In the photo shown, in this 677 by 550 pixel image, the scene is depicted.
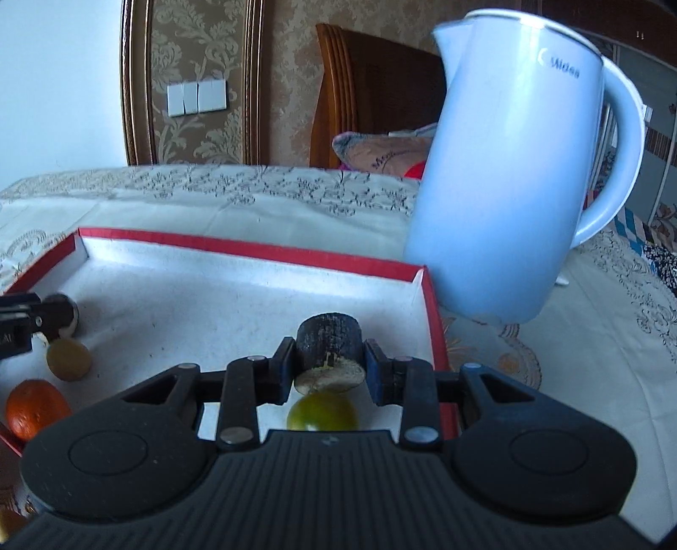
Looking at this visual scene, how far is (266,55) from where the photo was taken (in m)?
0.83

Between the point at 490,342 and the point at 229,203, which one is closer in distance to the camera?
the point at 490,342

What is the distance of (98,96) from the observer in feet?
1.89

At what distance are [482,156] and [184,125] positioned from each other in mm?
834

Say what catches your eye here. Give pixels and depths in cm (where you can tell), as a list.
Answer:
- pale blue kettle (514, 177): 18.1 cm
- green fruit (323, 411): 12.5 cm
- orange (36, 407)
- small yellow-brown fruit (69, 358): 13.9 cm

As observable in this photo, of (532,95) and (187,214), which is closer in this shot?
(532,95)

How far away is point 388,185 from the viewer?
1.478 feet

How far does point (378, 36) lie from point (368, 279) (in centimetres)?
126.6

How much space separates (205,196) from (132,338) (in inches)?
9.52

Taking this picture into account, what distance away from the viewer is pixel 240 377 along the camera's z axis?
0.267ft

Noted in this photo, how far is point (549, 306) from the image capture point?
9.62 inches

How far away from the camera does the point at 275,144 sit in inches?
40.42

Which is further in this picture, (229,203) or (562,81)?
(229,203)

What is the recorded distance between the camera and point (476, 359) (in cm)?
19.4

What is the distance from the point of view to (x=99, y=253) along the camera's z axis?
241 millimetres

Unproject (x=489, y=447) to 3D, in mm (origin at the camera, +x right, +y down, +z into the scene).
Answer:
(31, 35, 48)

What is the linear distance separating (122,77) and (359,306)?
827 mm

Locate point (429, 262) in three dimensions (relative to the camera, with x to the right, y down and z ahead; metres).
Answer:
(0.080, -0.004, 0.244)
